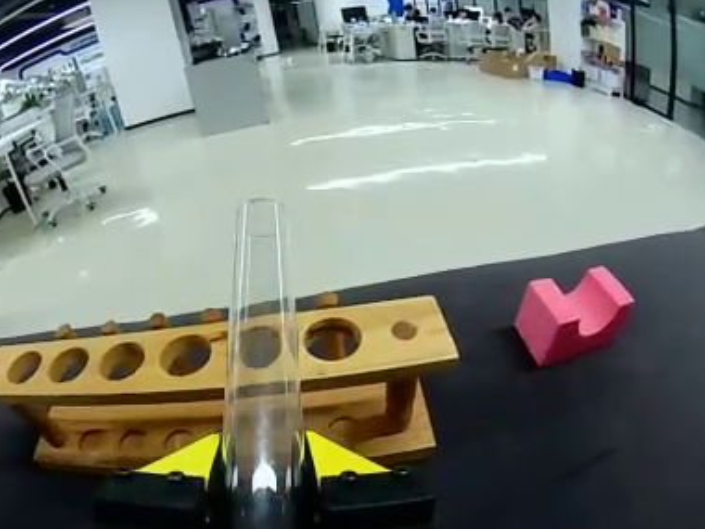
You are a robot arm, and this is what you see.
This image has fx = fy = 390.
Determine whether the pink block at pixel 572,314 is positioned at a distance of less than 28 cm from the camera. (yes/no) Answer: Yes.
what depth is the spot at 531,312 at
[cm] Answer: 23.9 cm from the camera.
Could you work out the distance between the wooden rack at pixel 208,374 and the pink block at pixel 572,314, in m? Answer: It's about 0.209 m.
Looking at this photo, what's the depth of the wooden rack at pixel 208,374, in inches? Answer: I'd say 5.3 in.
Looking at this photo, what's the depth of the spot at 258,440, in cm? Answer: The camera is 10.2 cm from the spot at 258,440.
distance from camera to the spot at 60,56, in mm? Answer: Around 4108 mm.
